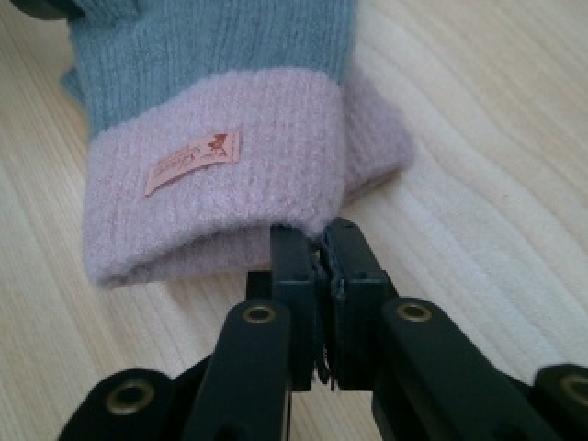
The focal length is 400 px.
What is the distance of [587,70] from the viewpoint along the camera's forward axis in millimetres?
160

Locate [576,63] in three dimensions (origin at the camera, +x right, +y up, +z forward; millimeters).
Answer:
(110, 62, 161)

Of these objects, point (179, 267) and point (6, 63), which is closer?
point (179, 267)

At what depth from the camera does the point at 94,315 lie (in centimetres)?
13.9

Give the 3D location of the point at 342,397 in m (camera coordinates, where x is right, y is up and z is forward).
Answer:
(0.016, -0.059, 0.132)

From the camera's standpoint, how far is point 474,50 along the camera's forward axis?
0.163m

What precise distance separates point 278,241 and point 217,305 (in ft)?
0.194

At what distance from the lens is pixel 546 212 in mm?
147

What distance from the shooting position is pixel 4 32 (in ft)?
0.560

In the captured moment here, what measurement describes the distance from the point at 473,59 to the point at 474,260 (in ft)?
0.265

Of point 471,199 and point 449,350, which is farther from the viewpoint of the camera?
point 471,199

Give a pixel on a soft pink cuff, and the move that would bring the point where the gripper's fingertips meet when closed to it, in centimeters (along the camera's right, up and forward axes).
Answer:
(219, 184), offset (-2.4, 1.8, -0.5)

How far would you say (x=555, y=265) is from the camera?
0.142m

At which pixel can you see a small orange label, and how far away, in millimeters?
(193, 160), 119 millimeters

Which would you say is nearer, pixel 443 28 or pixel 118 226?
pixel 118 226

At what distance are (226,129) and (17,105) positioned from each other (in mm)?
106

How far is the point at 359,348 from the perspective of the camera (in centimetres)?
7.8

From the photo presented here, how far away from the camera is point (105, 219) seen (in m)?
0.118

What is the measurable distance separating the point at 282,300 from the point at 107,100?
10.6 cm
